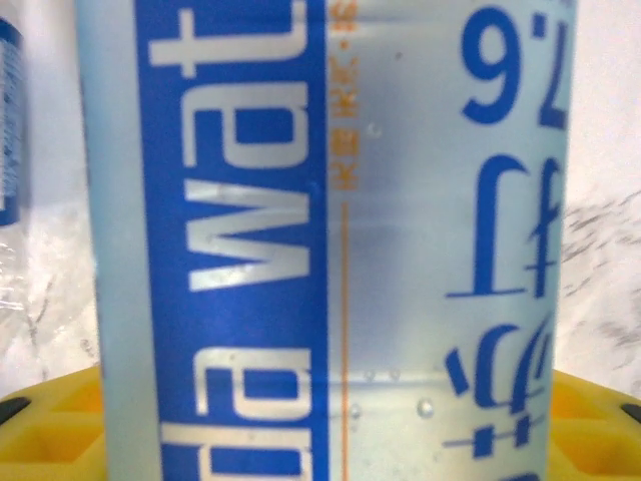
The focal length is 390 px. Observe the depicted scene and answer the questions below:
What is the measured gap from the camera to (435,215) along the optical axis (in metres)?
0.046

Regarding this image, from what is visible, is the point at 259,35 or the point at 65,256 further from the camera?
the point at 65,256

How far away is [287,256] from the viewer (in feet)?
0.152

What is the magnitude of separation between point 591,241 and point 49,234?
0.474ft

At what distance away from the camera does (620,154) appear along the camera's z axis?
104mm

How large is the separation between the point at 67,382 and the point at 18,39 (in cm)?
8.5

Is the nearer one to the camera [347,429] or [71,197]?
[347,429]

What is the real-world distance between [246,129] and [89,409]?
5.5 cm

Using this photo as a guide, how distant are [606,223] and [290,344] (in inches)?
3.99

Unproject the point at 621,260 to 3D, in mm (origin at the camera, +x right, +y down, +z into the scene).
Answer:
(83, 6, 106)

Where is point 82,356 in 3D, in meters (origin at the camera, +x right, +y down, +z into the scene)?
(-0.063, 0.031, 0.104)

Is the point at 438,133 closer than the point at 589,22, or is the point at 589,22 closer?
the point at 438,133

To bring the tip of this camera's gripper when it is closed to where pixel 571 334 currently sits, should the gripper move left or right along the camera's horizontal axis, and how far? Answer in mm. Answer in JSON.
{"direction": "right", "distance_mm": 69}

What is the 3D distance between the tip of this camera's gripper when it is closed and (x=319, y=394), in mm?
49

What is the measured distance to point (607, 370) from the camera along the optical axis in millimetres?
108

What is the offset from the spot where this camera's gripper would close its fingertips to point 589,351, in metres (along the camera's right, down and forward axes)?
(0.074, 0.002, 0.012)

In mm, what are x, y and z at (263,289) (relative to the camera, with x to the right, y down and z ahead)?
(-7, 6, 47)

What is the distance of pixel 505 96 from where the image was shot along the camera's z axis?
4.6 cm

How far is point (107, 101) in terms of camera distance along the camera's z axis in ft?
0.150

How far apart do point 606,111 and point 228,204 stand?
0.354ft

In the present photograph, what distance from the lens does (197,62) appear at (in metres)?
0.045

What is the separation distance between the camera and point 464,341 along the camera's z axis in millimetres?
48

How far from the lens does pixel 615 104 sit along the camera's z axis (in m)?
0.103
